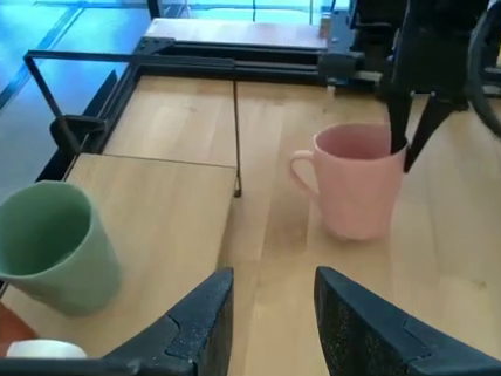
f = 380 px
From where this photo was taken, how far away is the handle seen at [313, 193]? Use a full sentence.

Seen from the camera, the handle seen at [313, 193] lies at a depth of 42.2cm.

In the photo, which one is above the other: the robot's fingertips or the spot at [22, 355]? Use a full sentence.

The robot's fingertips appear above the spot at [22, 355] in the photo.

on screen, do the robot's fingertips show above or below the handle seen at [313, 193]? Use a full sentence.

In the image, the robot's fingertips are below the handle seen at [313, 193].

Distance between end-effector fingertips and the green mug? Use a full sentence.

The gap between the jaw tips and the green mug is about 28.7cm.

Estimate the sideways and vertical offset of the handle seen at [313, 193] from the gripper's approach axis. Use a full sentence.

The alignment correction needed for the handle seen at [313, 193] in the tool frame is 7.3cm right and 6.7cm down.

